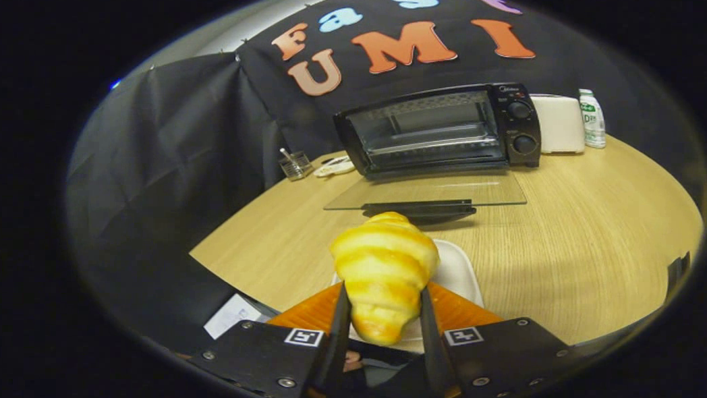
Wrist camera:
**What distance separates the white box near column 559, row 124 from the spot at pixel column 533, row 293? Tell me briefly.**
About 37.1 centimeters apart.

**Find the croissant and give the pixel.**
column 384, row 271

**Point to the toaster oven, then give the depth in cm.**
column 439, row 130, 47.1 centimeters

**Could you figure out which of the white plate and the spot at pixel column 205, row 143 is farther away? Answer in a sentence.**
The farther one is the spot at pixel column 205, row 143.

